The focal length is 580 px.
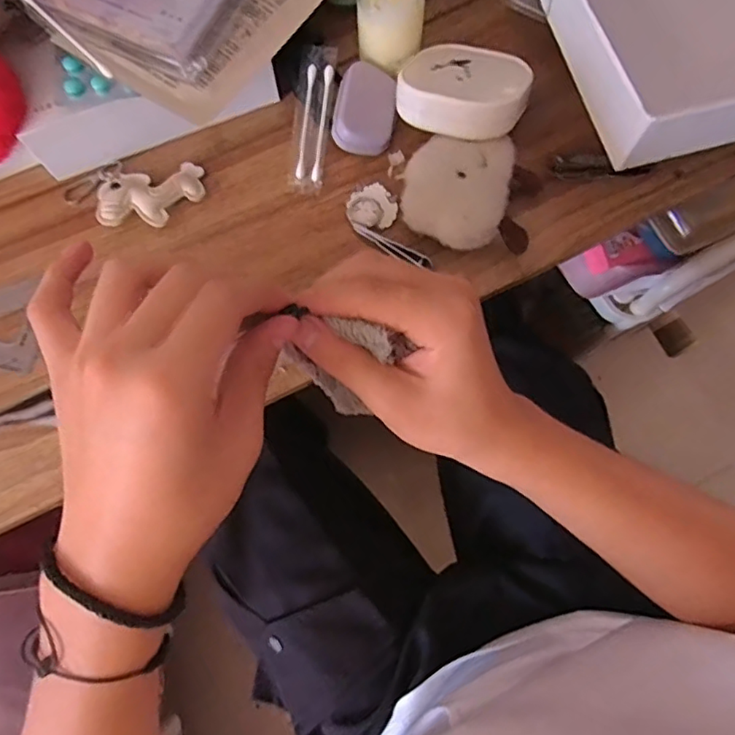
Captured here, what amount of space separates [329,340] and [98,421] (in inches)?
4.00

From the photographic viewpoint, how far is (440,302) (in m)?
0.253

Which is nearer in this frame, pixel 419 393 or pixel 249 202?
pixel 419 393

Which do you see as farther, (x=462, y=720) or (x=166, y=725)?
(x=166, y=725)

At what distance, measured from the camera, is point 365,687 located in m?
0.465

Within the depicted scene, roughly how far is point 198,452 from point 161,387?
0.031 m

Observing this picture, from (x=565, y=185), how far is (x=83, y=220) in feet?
1.071

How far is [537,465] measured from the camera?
0.295m

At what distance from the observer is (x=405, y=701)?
1.503ft

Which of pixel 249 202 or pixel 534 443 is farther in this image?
pixel 249 202

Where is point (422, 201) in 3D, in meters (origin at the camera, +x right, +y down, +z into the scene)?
(0.033, -0.101, 0.350)

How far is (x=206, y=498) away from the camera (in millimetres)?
224

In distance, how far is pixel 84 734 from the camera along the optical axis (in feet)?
0.773

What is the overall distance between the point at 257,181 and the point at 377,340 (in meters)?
0.196

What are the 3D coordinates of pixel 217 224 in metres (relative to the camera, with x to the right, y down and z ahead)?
(-0.100, -0.096, 0.385)

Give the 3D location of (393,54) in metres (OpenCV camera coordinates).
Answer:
(0.017, -0.208, 0.382)

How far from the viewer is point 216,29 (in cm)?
34.9

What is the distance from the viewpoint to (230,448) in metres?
0.228

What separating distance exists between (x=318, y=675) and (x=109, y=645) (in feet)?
0.963

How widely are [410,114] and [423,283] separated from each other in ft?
0.527

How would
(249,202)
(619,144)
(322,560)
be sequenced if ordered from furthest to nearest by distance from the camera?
(322,560)
(249,202)
(619,144)

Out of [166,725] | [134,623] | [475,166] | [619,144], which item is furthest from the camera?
[166,725]

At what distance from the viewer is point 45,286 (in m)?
0.241
